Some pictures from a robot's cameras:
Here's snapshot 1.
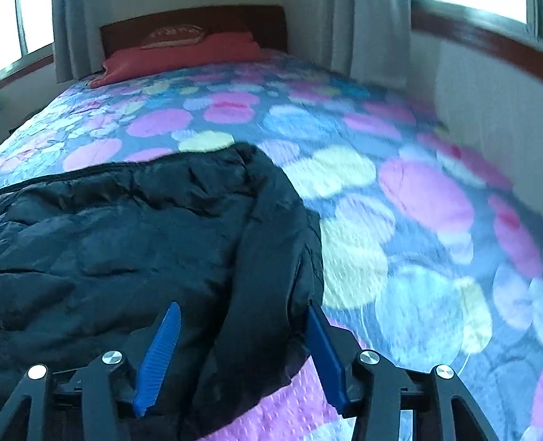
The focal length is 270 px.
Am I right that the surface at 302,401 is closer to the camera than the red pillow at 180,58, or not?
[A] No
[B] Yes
B
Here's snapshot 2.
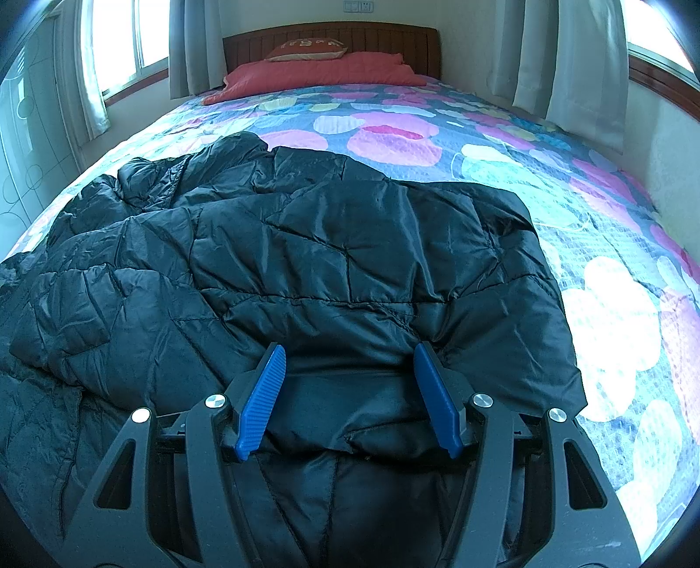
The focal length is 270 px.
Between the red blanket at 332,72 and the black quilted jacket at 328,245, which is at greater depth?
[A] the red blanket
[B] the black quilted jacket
A
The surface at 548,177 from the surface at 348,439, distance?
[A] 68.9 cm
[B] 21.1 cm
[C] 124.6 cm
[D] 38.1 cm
D
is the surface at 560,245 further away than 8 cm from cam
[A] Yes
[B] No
A
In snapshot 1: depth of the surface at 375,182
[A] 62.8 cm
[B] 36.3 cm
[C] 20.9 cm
B
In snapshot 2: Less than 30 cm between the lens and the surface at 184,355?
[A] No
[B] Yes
B
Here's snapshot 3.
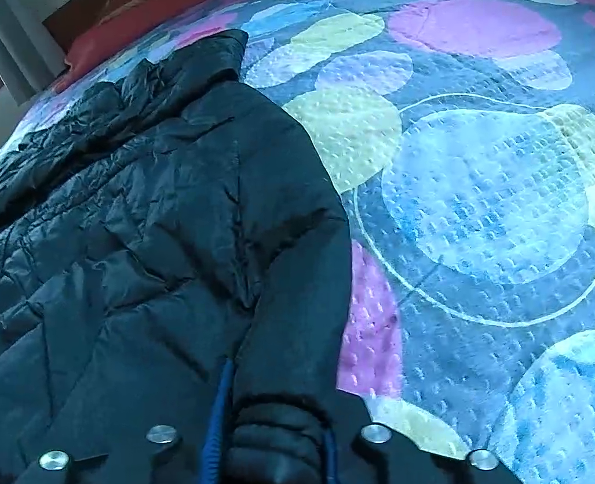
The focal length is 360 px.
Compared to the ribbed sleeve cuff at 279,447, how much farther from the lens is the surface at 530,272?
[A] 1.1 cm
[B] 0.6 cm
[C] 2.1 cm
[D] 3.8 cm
D
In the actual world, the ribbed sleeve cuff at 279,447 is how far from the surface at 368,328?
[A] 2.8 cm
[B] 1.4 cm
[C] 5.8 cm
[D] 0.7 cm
C
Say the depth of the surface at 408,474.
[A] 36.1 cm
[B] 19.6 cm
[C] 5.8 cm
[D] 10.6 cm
C
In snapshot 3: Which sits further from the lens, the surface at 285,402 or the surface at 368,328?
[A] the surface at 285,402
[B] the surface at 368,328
B
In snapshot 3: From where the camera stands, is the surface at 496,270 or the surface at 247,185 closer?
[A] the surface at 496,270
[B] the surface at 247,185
A
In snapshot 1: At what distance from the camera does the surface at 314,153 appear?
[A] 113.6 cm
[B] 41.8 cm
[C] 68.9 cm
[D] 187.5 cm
B
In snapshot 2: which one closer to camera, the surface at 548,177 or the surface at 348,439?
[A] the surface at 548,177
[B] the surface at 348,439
B
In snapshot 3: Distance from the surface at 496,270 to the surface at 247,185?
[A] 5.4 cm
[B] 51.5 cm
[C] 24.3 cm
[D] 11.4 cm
D
